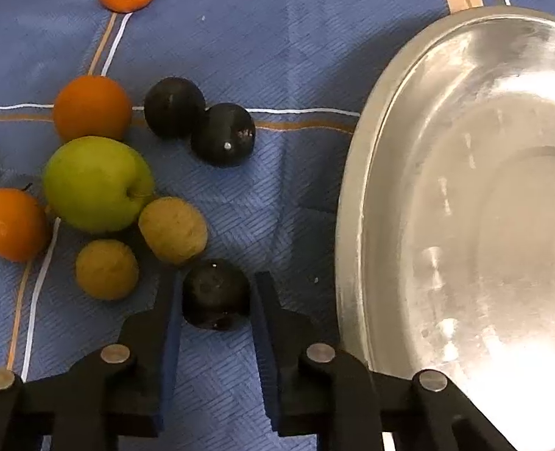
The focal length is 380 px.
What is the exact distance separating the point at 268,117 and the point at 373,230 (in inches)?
2.75

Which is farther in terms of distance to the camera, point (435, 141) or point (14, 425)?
point (435, 141)

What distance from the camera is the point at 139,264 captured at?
0.143m

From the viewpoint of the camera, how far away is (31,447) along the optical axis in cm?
5.6

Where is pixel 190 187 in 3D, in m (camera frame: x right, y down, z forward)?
(-0.036, -0.016, 0.152)

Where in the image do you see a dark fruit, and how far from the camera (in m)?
[215, 294], 0.121 m

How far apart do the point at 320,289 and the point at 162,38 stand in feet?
0.495

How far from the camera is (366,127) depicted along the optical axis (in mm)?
121

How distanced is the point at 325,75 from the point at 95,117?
10.5 cm

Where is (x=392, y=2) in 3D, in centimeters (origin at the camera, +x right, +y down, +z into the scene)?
(6.8, -11.7, 17.1)

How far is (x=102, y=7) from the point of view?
0.188m

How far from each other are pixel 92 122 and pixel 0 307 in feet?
0.334

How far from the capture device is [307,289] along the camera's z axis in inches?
5.45

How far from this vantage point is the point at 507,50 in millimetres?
142

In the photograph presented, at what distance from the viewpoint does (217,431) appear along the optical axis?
0.410 feet

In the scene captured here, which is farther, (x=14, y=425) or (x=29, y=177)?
(x=29, y=177)

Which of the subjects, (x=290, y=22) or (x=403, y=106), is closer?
(x=403, y=106)

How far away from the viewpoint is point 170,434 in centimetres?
12.5
